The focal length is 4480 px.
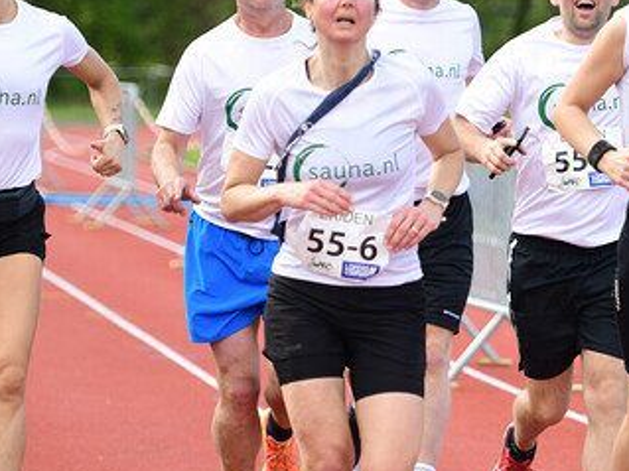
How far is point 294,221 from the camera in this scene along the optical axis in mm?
13530

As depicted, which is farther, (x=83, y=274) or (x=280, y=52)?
(x=83, y=274)

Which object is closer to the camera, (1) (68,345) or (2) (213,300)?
(2) (213,300)

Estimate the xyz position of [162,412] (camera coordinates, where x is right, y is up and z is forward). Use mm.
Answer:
(-817, -955, 24110)

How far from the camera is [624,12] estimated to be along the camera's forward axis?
46.9 feet

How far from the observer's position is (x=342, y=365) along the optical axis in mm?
13586

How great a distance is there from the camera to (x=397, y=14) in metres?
18.1

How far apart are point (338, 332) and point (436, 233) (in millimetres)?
3952

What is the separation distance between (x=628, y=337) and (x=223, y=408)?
2.53 m

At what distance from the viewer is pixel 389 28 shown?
18051 millimetres

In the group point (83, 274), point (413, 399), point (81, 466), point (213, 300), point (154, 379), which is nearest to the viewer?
point (413, 399)

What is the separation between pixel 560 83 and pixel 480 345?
7.59m

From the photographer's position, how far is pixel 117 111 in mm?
16852

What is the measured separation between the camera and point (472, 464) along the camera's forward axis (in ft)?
69.3

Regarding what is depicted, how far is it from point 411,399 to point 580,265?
3.26 m

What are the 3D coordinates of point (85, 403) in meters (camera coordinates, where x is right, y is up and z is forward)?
(-1.27, -0.93, 24.82)

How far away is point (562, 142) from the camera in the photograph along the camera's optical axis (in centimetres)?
1659

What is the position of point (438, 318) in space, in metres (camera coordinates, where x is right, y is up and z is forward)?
(0.49, -0.32, 17.55)

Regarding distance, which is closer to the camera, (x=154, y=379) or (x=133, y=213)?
(x=154, y=379)

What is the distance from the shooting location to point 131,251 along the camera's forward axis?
42.8 metres

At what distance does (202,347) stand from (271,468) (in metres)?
12.5

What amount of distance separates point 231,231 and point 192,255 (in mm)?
247

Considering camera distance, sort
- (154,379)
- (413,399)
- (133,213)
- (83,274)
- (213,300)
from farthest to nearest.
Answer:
(133,213) > (83,274) > (154,379) > (213,300) > (413,399)
